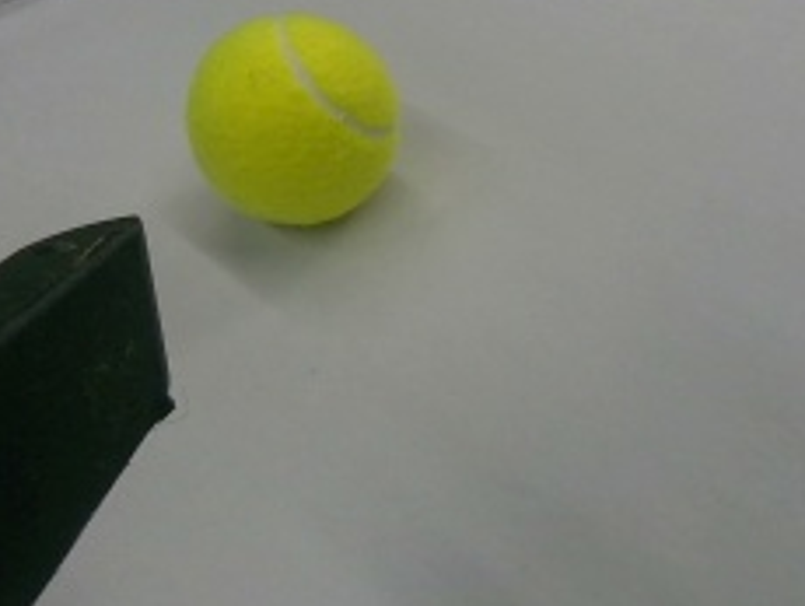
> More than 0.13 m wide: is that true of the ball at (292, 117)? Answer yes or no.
no
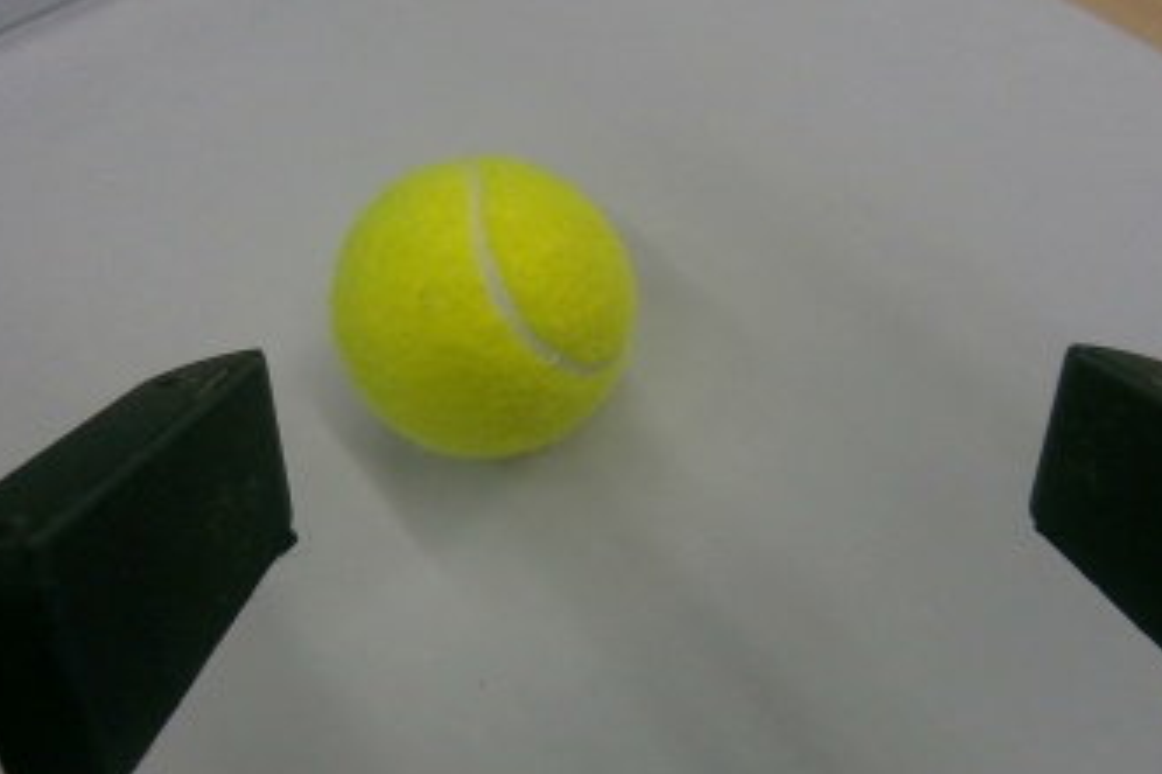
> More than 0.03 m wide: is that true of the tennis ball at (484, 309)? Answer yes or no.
yes
